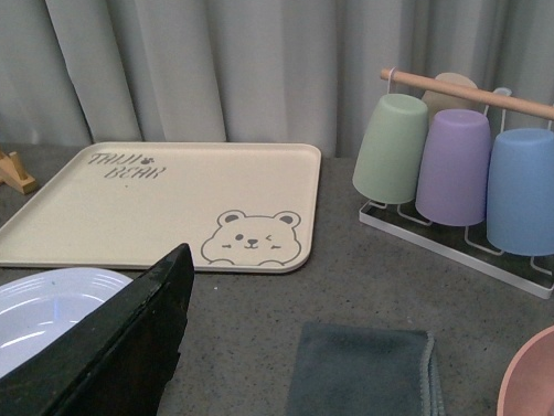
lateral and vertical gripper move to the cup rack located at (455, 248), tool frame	13.4 cm right and 26.7 cm down.
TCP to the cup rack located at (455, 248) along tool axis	30.0 cm.
